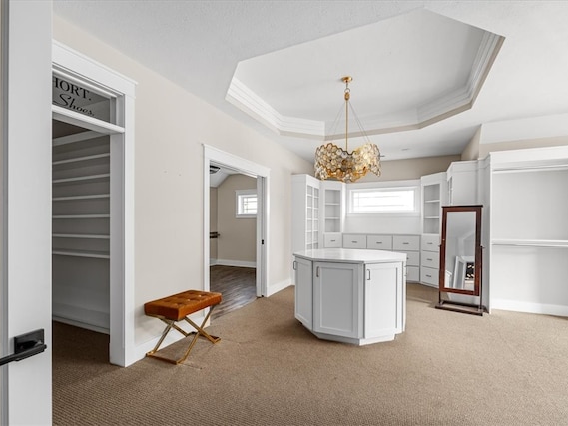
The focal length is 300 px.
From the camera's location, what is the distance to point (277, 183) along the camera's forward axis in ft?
17.6

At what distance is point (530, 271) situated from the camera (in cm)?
423

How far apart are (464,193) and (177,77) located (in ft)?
14.3

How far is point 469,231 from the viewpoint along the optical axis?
4453 mm

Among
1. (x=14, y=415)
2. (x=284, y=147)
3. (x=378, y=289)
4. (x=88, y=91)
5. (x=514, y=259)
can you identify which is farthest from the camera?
(x=284, y=147)

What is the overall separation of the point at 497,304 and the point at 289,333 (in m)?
3.24

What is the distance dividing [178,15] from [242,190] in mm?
5932

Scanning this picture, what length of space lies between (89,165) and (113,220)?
1.31 m

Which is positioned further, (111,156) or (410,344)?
(410,344)

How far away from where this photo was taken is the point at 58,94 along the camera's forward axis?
221 centimetres

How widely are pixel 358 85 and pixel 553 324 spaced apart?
3852mm

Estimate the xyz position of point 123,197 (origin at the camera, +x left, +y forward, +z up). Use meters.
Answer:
(1.40, 2.56, 0.14)

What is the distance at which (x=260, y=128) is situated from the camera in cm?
456

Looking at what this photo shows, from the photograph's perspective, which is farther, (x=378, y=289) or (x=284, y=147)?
(x=284, y=147)

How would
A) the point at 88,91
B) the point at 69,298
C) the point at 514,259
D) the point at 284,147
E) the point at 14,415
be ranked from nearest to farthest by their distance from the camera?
the point at 14,415
the point at 88,91
the point at 69,298
the point at 514,259
the point at 284,147

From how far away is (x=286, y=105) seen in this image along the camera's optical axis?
4478 millimetres

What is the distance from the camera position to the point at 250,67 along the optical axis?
3.38 m

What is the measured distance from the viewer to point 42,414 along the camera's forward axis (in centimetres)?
85

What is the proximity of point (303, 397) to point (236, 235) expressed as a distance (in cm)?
613

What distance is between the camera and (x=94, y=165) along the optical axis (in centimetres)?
342

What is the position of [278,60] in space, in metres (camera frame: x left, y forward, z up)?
(0.07, 3.23, 1.66)

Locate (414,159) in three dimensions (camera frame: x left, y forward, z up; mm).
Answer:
(-2927, 6695, 1206)

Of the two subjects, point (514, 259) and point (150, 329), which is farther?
point (514, 259)
